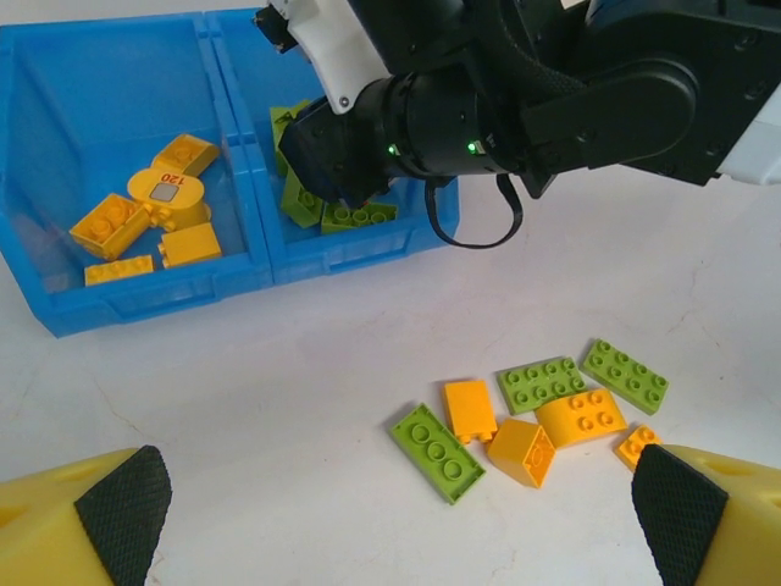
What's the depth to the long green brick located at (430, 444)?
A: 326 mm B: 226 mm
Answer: A
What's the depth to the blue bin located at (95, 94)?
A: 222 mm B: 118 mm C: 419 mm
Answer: C
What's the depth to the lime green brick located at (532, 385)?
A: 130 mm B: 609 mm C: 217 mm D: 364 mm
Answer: D
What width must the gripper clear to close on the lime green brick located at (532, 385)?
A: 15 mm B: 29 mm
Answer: B
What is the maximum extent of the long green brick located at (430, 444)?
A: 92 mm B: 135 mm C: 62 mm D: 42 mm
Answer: C
